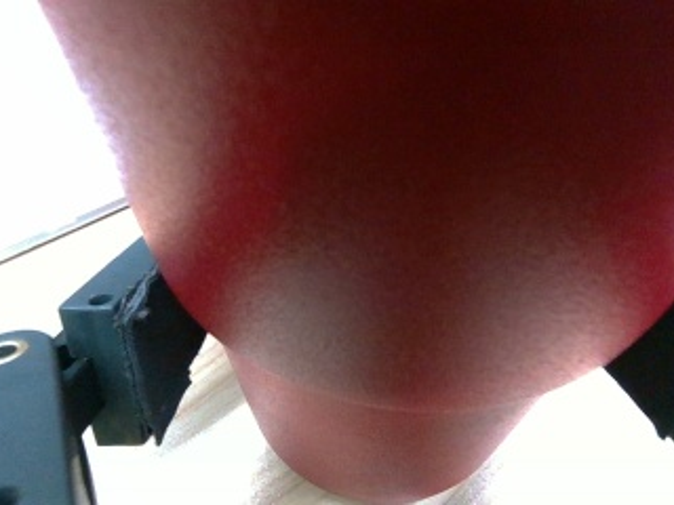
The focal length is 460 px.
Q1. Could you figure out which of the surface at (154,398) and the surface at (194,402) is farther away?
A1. surface at (194,402)

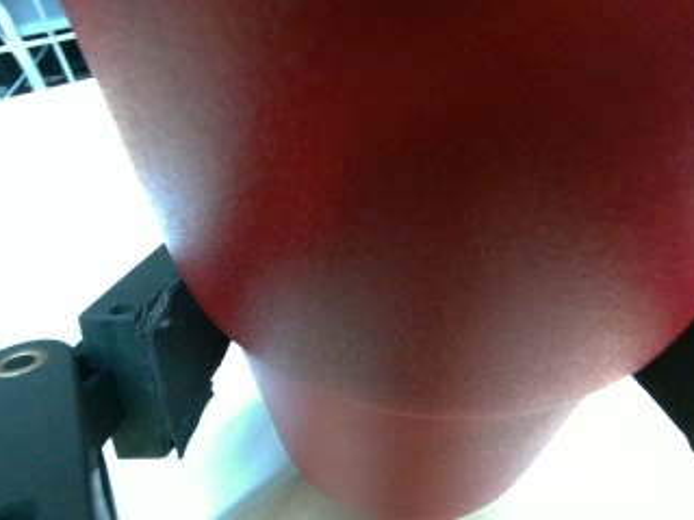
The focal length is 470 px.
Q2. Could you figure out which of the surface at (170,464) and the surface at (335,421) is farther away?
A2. surface at (170,464)

